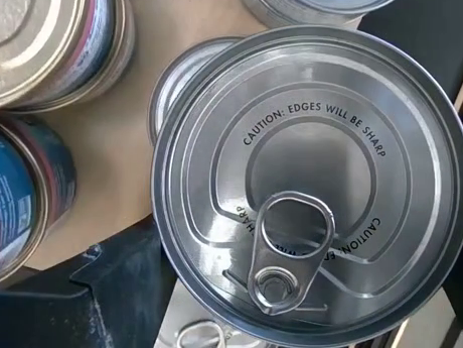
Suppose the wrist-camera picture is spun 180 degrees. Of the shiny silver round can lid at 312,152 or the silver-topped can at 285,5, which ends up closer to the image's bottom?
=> The silver-topped can
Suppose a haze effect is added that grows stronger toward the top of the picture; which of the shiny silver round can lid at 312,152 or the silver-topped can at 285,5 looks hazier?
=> The silver-topped can
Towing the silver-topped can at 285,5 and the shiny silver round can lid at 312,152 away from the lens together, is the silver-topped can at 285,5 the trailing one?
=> No
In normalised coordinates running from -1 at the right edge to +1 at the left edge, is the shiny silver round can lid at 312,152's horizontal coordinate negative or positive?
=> Negative
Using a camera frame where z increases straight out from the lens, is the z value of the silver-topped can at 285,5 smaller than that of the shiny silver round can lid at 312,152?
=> No
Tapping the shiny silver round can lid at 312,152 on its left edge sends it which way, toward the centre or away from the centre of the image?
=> Away from the centre
